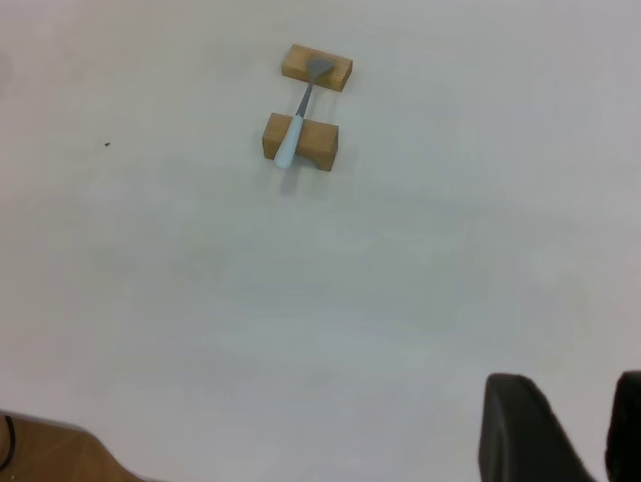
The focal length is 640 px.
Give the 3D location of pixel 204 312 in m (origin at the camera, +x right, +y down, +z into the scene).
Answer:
(-0.090, 0.055, 0.499)

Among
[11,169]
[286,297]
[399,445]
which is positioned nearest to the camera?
[399,445]

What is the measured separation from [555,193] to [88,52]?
0.456 m

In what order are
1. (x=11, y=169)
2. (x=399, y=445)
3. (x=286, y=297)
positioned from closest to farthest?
(x=399, y=445)
(x=286, y=297)
(x=11, y=169)

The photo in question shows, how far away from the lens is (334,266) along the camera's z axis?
0.519 m

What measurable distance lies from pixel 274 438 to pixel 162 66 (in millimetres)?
372

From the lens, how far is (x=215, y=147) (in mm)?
578

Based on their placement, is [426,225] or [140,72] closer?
[426,225]

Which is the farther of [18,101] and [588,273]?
[18,101]

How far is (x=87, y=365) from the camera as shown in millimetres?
477

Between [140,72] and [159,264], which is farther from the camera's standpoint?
[140,72]

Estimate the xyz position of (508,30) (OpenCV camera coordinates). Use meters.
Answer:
(0.187, -0.210, 0.652)

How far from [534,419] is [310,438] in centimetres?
36.8

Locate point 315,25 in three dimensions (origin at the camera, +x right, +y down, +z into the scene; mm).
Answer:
(-5, -218, 655)

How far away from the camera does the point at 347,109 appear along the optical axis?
0.601 meters

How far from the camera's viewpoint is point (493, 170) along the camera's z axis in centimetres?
56.7

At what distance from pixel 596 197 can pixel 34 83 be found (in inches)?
20.45

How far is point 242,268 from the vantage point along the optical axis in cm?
51.7

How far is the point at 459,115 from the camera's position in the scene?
598 millimetres

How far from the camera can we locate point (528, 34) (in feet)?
2.132

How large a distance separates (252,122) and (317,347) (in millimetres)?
225

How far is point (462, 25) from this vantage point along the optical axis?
2.153ft

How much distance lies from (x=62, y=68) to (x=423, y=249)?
1.266 ft
